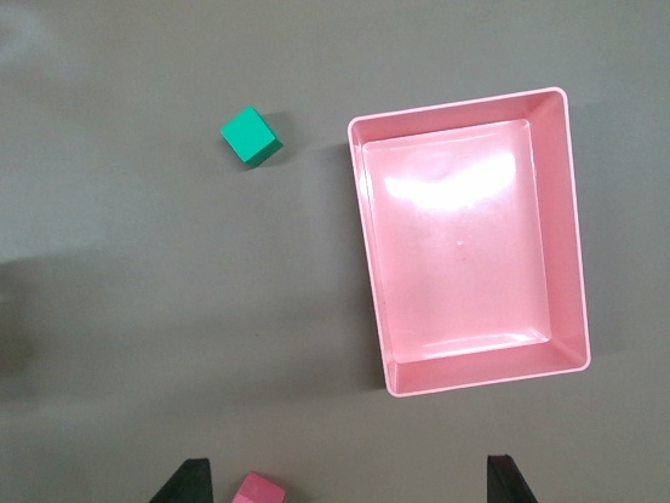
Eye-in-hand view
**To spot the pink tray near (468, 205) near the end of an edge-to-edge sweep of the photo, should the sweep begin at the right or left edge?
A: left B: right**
A

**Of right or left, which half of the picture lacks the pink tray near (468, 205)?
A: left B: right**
A

